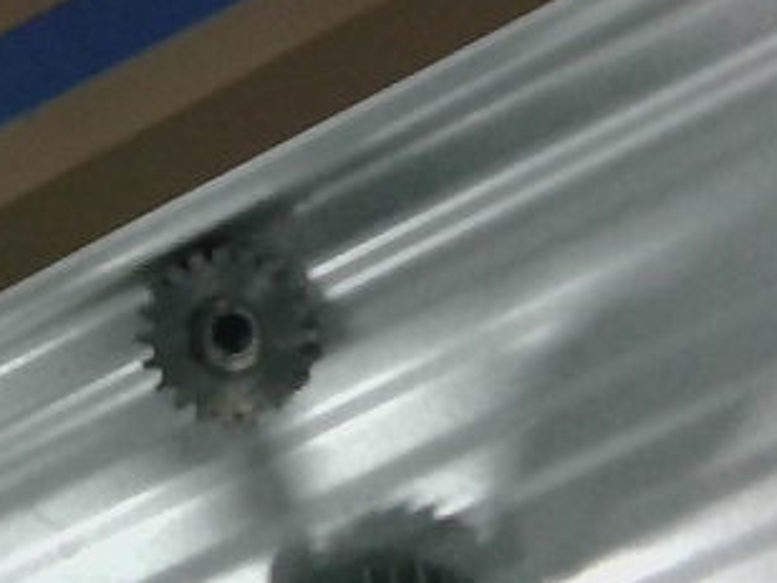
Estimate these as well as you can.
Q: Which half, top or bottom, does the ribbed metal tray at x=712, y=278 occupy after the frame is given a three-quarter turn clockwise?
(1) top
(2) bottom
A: (1)
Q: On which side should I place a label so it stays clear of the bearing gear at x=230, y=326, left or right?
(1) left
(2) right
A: (2)
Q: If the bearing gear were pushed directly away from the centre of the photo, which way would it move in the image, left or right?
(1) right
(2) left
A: (2)
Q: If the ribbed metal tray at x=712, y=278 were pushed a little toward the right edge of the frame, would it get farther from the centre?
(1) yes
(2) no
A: (1)
